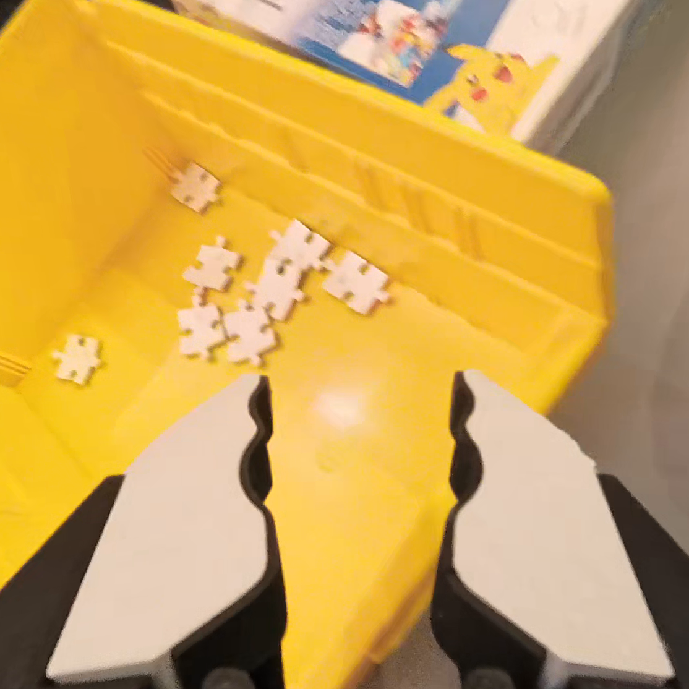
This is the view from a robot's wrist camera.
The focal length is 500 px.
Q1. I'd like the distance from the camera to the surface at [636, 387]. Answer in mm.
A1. About 202 mm.

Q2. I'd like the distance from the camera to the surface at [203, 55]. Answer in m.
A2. Approximately 0.220 m.

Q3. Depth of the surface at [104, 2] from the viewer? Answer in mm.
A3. It's about 246 mm away.

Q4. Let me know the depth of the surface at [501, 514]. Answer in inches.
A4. I'd say 3.1 in.

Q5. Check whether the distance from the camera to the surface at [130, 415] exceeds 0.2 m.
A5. Yes

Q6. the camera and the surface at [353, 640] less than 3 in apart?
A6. No

